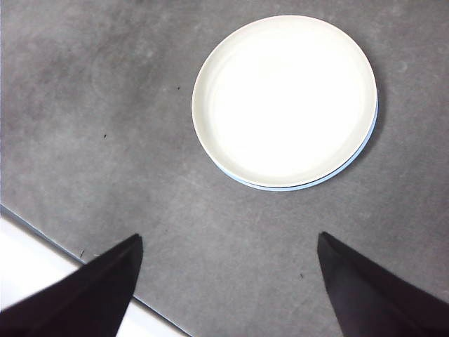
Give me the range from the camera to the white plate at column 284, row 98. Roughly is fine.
I'd estimate 39 centimeters.
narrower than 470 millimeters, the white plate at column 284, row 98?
Yes
